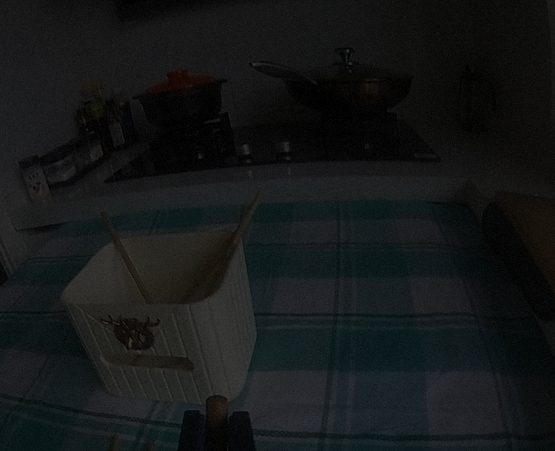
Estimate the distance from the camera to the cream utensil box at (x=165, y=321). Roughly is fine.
31cm

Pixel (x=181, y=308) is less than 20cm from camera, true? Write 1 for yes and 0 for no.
0

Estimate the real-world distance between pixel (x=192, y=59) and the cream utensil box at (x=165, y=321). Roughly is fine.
112cm

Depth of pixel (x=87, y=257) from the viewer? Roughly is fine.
69cm

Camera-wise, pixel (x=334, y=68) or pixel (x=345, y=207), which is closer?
pixel (x=345, y=207)

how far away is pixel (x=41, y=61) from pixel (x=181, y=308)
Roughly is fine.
109cm

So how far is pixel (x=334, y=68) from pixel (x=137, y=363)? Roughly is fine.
80cm

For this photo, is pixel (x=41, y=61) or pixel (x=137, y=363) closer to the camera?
pixel (x=137, y=363)

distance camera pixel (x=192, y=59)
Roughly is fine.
122cm

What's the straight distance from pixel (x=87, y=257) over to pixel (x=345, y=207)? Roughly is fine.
48cm

